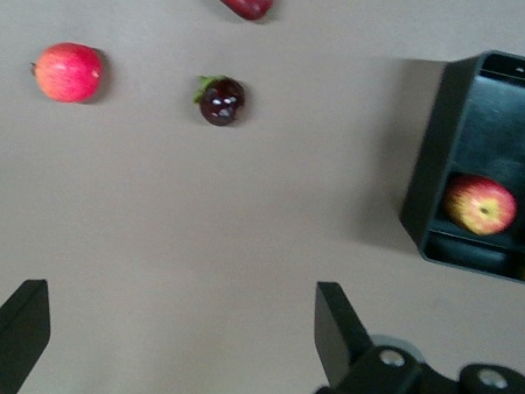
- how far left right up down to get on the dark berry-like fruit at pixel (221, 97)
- 0.9 inches right, then 2.9 inches up.
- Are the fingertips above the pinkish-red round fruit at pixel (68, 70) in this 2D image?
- No.
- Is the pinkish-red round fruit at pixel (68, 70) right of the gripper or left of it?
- Left.
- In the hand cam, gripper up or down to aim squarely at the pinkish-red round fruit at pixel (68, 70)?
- Up.
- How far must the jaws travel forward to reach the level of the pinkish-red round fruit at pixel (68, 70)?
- 15.3 inches.
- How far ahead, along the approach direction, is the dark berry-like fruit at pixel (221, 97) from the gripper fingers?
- 15.5 inches.
